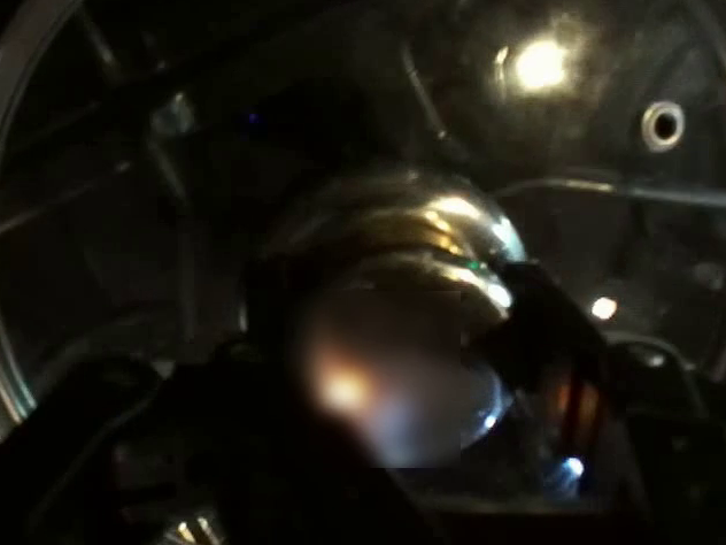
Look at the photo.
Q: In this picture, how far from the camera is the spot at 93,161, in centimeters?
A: 22.7
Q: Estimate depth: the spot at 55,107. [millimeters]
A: 221
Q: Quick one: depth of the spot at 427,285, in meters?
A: 0.150
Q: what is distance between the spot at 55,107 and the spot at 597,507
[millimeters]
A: 176
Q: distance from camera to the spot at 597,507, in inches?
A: 4.2
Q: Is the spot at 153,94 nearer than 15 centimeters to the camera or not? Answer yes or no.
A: no
